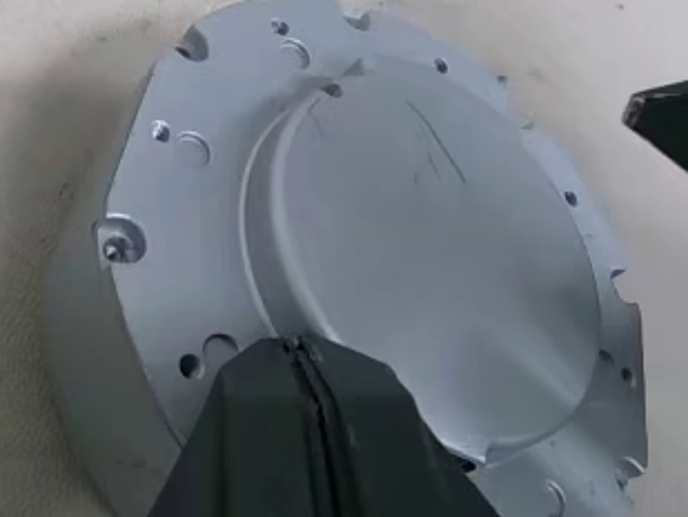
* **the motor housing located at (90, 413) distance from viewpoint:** 109mm
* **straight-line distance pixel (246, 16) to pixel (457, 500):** 88mm
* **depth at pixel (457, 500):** 68mm
